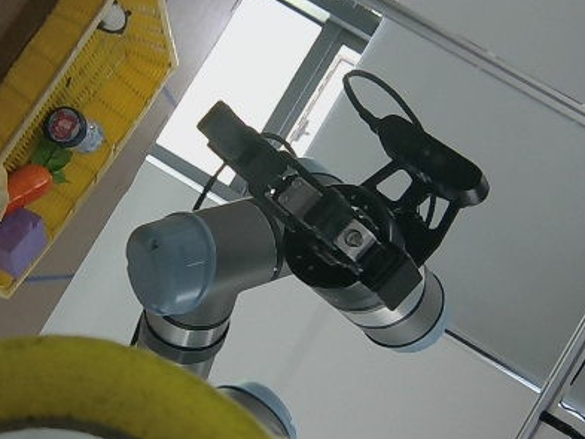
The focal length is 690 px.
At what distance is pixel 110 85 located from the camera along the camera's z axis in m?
0.919

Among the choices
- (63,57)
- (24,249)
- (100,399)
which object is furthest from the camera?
(24,249)

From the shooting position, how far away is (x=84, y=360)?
0.433ft

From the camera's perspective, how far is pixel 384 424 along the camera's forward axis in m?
2.487

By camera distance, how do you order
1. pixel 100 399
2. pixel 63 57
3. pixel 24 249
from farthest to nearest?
1. pixel 24 249
2. pixel 63 57
3. pixel 100 399

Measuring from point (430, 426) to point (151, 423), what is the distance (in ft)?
8.245

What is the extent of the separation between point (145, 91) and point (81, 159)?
5.09 inches

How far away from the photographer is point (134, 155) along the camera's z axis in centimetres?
127.6

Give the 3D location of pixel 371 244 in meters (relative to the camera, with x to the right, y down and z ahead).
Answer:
(0.044, 0.014, 0.394)

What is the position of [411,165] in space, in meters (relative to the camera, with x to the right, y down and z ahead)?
(0.078, -0.035, 0.464)

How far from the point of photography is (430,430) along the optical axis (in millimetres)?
2490

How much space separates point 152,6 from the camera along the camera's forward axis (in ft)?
2.588

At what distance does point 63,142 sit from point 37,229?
0.376 feet

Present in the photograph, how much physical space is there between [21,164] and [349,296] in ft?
1.697

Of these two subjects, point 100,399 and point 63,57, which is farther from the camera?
point 63,57

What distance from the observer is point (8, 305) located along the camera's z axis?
110.1 centimetres

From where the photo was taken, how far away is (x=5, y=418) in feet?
0.417

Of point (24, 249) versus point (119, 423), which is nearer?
point (119, 423)

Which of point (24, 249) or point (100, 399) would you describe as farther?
point (24, 249)

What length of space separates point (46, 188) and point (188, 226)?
1.419ft

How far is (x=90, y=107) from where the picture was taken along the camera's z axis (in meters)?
0.910

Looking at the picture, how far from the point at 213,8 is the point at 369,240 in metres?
0.957

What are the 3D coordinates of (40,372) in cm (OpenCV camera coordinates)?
(-4.8, 2.9, 12.9)
